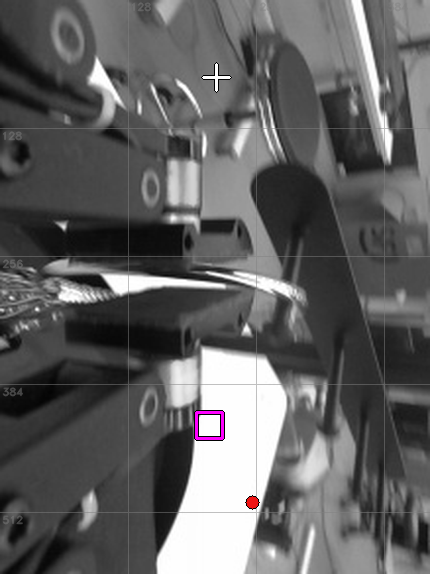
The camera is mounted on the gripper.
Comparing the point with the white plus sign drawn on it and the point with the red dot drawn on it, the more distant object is the point with the white plus sign drawn on it.
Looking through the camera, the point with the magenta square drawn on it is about 1.5 ft away.
